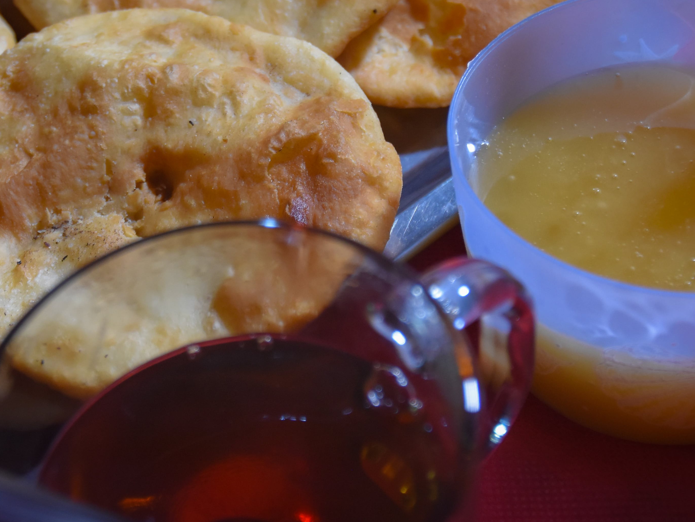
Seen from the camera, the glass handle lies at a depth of 261 mm.
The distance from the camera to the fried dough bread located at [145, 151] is 343 mm.
